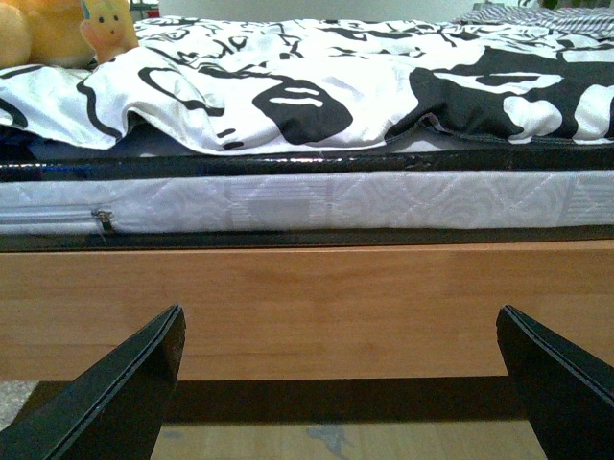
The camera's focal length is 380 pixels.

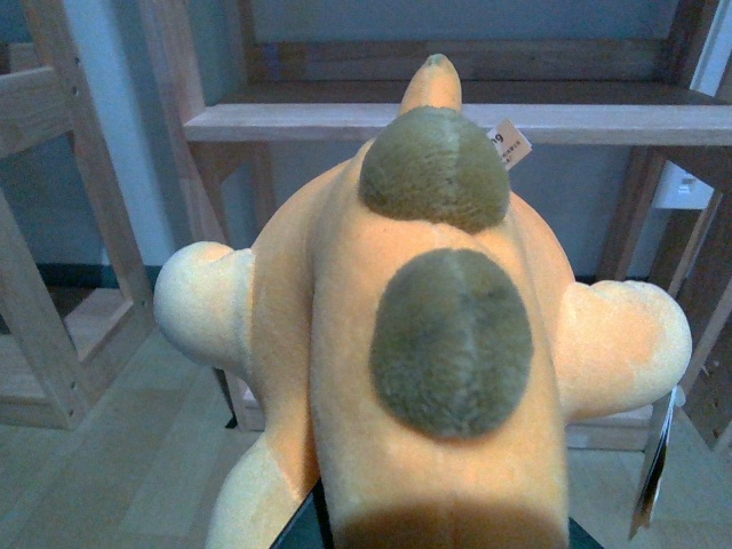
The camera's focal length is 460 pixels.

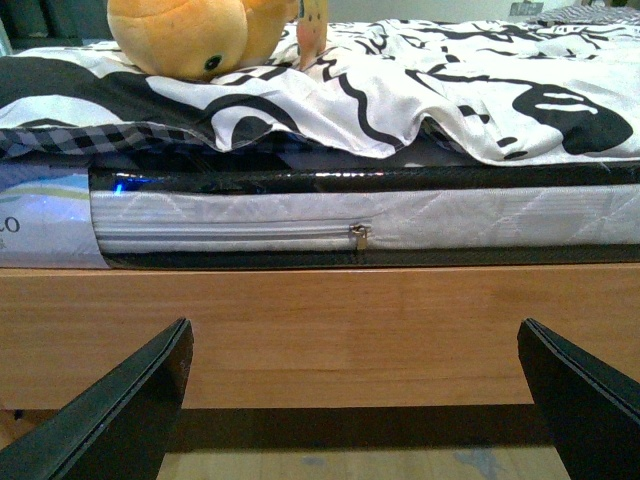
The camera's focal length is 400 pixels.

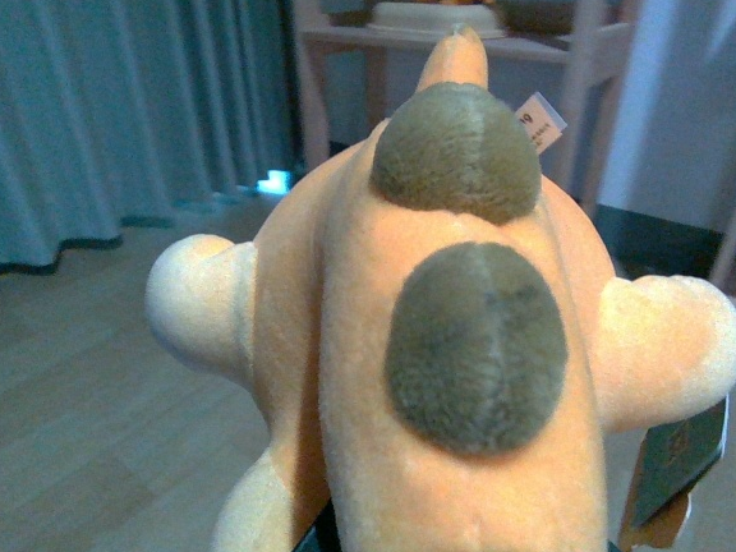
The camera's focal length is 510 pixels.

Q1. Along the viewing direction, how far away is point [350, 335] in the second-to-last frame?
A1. Approx. 351 millimetres

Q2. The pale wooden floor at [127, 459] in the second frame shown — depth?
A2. Approx. 705 millimetres

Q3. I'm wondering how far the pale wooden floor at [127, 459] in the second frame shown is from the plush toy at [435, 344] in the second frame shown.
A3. Approx. 800 millimetres

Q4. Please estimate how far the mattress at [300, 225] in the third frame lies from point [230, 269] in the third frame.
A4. Approx. 70 millimetres

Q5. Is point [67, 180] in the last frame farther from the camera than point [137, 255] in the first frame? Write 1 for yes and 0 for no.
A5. 1

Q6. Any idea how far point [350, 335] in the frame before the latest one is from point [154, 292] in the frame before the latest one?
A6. Approx. 169 millimetres

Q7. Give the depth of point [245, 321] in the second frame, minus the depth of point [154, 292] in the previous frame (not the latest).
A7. -191 millimetres

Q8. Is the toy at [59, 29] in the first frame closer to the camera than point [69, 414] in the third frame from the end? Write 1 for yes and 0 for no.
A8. 1

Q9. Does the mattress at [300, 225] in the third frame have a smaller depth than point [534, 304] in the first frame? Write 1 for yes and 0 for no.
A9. 1

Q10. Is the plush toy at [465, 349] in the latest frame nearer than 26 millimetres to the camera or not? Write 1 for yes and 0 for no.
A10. 0

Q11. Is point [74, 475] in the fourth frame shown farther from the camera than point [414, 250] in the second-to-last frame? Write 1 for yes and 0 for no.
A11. 1

